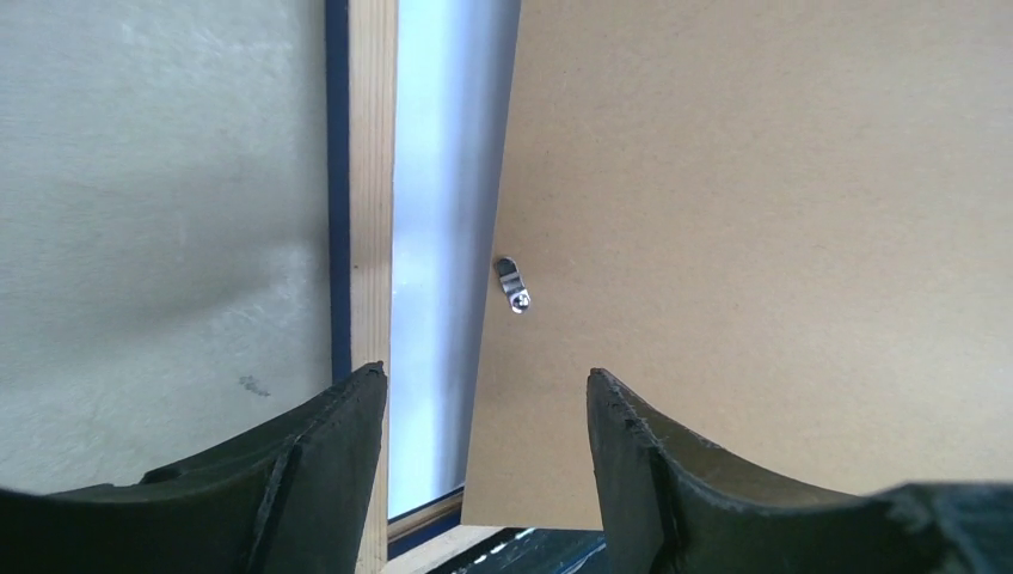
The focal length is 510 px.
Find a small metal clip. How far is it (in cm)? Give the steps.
Position in the image: (511, 281)
Edges: (501, 259), (524, 311)
Apparent size = √((524 - 501)² + (311 - 259)²) = 57 px
Physical size ≈ 2.3 cm
Depth = focal length × physical size / apparent size = 510 × 2.3 / 57 = 20.6 cm
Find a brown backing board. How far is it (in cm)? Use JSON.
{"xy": [754, 218], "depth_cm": 18.9}
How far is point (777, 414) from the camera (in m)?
0.21
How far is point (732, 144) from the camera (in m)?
0.18
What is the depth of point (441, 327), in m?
0.22
